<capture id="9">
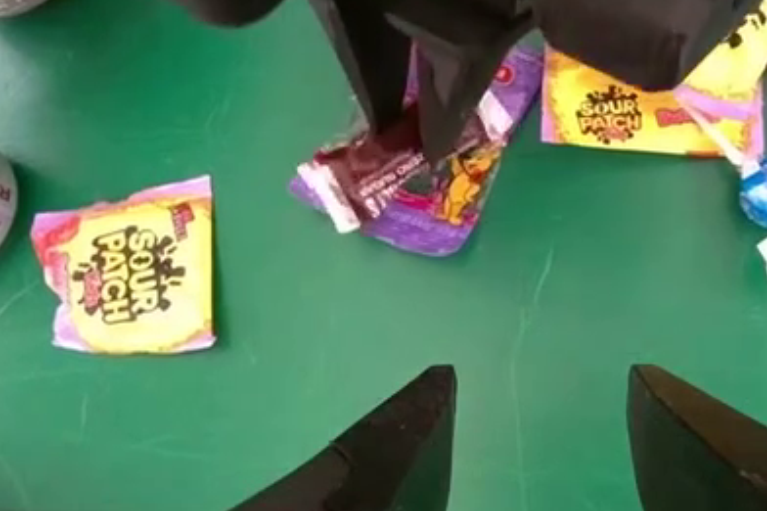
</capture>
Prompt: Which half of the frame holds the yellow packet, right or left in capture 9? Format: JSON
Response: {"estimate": "left"}

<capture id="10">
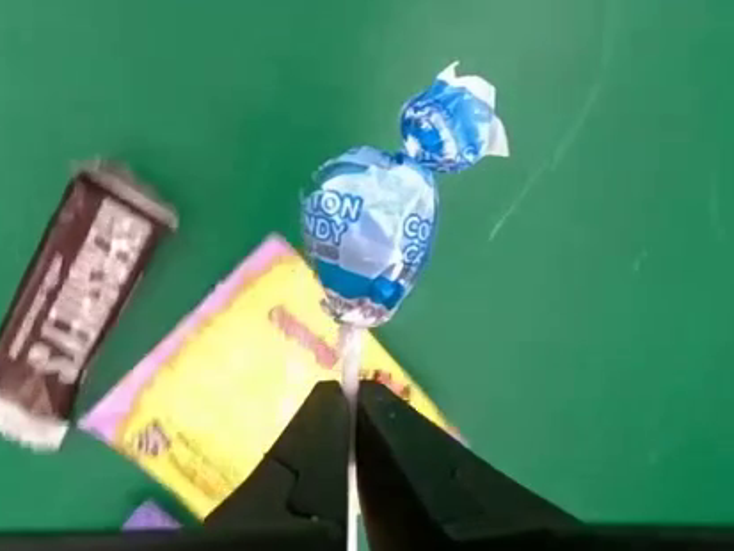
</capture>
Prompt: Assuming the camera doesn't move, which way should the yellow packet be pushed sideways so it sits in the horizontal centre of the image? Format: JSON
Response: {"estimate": "right"}

